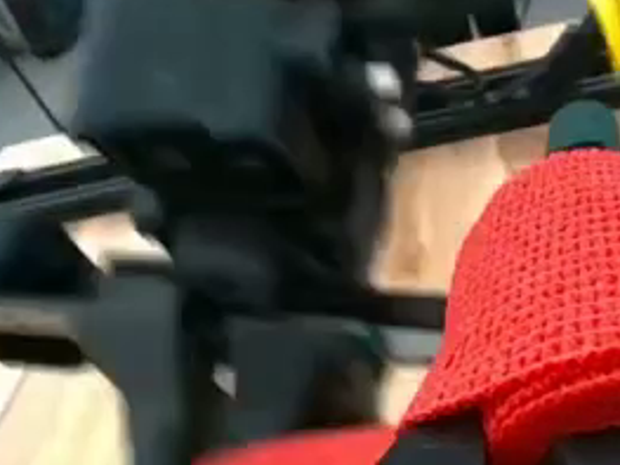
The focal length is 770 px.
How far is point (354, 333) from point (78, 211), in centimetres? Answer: 51 centimetres
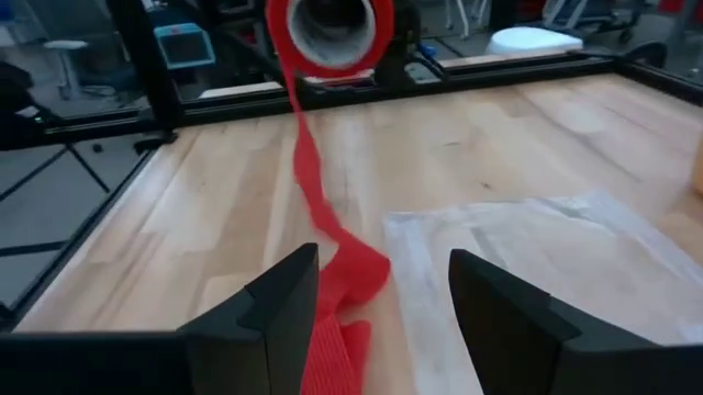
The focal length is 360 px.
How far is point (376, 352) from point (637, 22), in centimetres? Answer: 423 centimetres
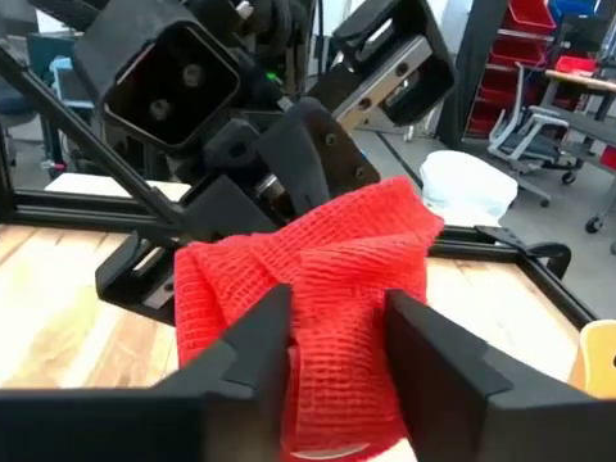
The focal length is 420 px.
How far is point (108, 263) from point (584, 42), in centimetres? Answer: 456 centimetres
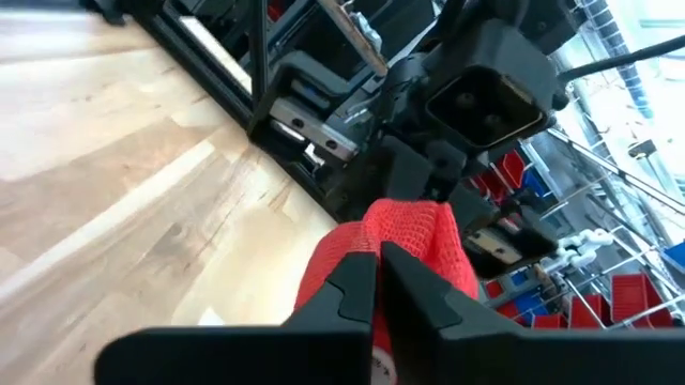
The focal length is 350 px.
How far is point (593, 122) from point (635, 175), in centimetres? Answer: 78 centimetres
